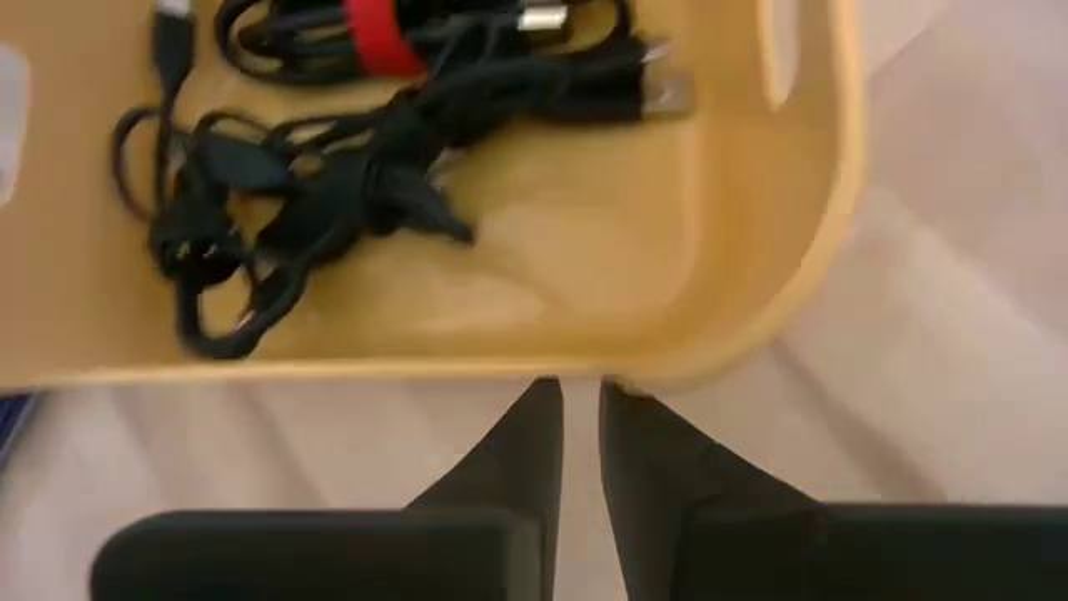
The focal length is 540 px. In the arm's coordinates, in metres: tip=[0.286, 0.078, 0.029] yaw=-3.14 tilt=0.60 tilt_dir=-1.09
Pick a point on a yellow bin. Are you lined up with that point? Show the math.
Yellow bin: at (661, 226)
Spot straight below the gripper: (612, 395)
Offset right in the picture ≈ 0.014 m
Offset up in the picture ≈ 0.046 m
Picture right, in the arm's axes = (cos(yaw), sin(yaw)) = (cos(-3.14), sin(-3.14)) = (-1.000, -0.002)
Picture up, in the arm's axes = (-sin(yaw), cos(yaw)) = (0.002, -1.000)
Move = offset right · picture right + offset up · picture up = 0.014 · (-1.000, -0.002) + 0.046 · (0.002, -1.000) = (-0.014, -0.046) m
Goal = tip + move = (0.286, 0.078) + (-0.014, -0.046) = (0.272, 0.032) m
Length of the move = √((-0.014)² + (-0.046)²) = 0.048 m
Lined up (within 0.02 m)? 0.048 ≥ 0.02, so no
